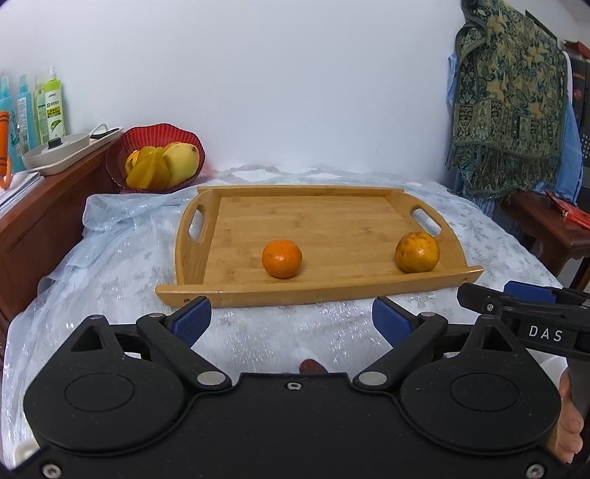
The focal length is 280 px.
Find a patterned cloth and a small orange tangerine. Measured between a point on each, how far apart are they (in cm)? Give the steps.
Patterned cloth: at (509, 110), depth ~ 58.0 cm
Small orange tangerine: at (282, 258), depth ~ 27.5 cm
Offset in the image plane ~ 77.4 cm
Depth offset = 58.0 - 27.5 = 30.5 cm
Distance = sqrt(offset in the image plane**2 + depth offset**2) = sqrt(77.4**2 + 30.5**2) = 83.2 cm
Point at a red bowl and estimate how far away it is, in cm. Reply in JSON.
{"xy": [165, 134], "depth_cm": 56.7}
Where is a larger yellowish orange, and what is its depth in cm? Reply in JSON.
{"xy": [417, 251], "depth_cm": 28.5}
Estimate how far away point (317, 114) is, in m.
0.664
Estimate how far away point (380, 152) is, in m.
0.739
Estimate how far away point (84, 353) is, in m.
0.057
